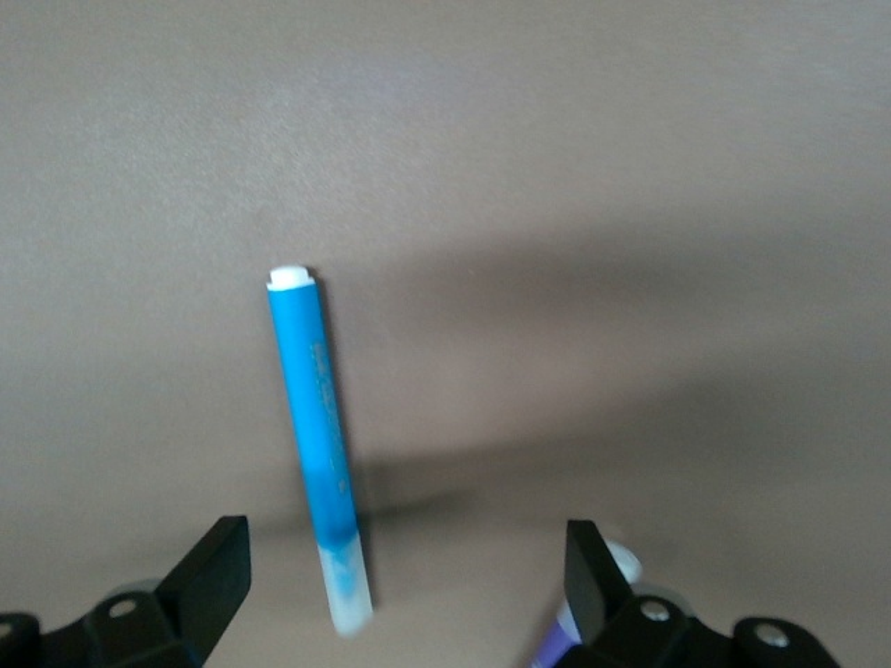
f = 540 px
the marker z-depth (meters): 0.18
